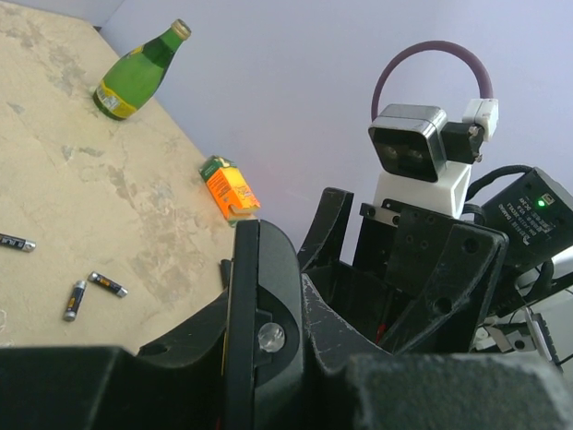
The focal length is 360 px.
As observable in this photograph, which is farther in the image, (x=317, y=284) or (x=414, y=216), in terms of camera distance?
(x=317, y=284)

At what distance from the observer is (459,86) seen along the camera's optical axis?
0.692m

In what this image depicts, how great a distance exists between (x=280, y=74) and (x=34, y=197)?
515 mm

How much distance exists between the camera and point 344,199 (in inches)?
9.26

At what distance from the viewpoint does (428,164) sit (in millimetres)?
207

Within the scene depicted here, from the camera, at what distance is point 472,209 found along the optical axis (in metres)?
0.259

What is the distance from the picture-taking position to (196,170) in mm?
719

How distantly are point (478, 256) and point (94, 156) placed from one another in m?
0.496

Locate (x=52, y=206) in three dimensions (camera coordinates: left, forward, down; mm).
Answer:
(257, 398, -10)

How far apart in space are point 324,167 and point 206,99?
11.64 inches

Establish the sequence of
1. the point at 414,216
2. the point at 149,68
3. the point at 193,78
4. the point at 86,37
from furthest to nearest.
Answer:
the point at 193,78 > the point at 86,37 > the point at 149,68 > the point at 414,216

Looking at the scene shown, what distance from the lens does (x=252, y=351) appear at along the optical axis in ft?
0.199

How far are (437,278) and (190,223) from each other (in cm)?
47.6

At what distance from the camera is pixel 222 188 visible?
27.46 inches

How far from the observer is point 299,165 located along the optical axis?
0.801 meters

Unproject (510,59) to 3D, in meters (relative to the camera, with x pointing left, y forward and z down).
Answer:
(-0.424, 0.664, -0.294)

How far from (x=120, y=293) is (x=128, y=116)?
0.333 metres

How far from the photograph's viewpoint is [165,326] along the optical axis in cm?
42.6

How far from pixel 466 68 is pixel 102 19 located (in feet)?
2.418

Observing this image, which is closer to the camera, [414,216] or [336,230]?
[414,216]

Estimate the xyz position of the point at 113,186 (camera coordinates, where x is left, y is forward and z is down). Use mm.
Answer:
(236, 496, -38)

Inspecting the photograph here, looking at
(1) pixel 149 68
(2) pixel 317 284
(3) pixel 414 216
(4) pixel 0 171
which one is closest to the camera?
(3) pixel 414 216

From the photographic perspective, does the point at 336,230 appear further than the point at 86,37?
No
